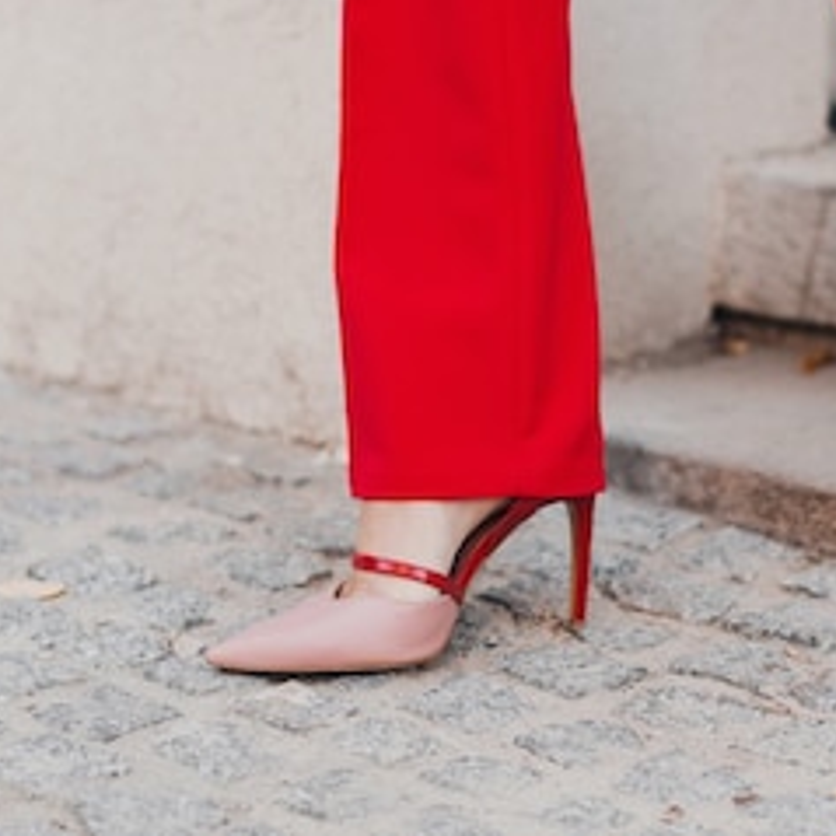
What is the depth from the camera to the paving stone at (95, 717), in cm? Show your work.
Edge pixels: (32, 713), (175, 713)
Physical size parallel to the image plane ≈ 11.3 cm
Apparent size = 175 - 32 = 143 px
Focal length ≈ 3060 px
Distance = focal length × physical size / apparent size = 3060 × 11.3 / 143 = 241.8 cm
